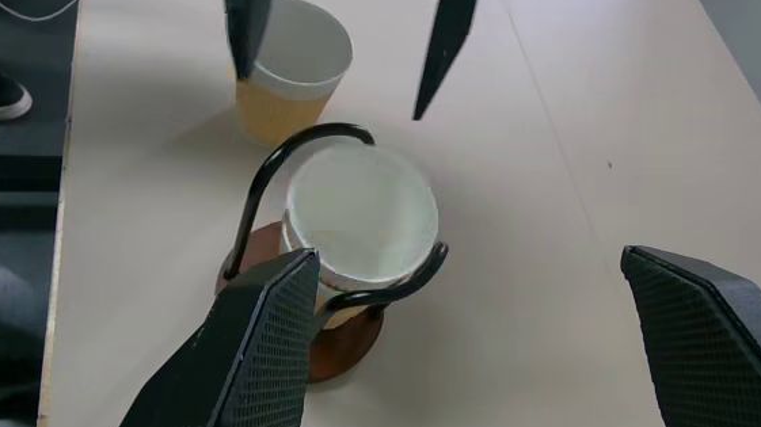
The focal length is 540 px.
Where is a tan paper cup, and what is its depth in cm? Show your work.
Pixel: (305, 52)
Endpoints: (265, 142), (320, 8)
Size in the image = √((320 - 265)² + (142 - 8)²) = 145 px
Physical size ≈ 9.8 cm
Depth = focal length × physical size / size in the image = 540 × 9.8 / 145 = 36.5 cm
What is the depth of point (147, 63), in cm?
37.6
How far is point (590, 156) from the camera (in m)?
0.512
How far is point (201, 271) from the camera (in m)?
0.321
